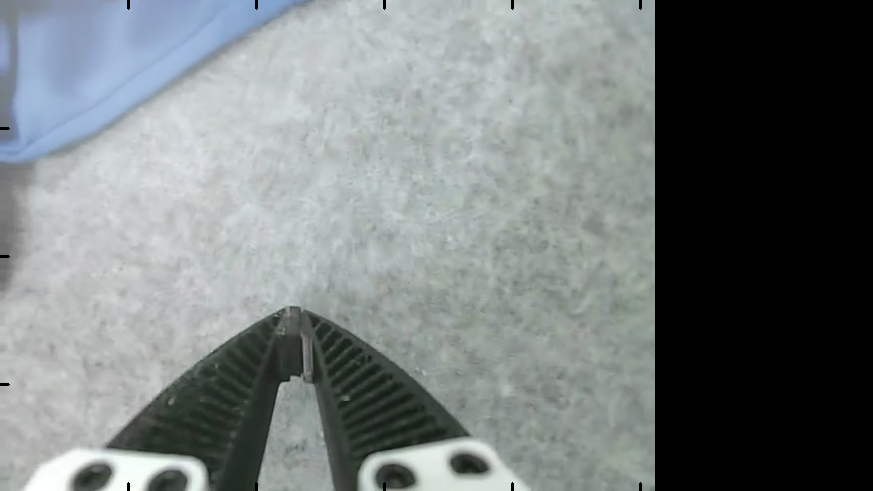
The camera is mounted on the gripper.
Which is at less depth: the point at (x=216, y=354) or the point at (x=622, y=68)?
The point at (x=216, y=354)
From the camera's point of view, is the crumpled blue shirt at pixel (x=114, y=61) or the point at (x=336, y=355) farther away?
The crumpled blue shirt at pixel (x=114, y=61)
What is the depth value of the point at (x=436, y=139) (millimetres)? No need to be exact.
135 mm
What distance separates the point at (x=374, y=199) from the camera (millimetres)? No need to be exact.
136 mm
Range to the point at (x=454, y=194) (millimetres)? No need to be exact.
135 mm
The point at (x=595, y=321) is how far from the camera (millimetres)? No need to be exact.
135 mm
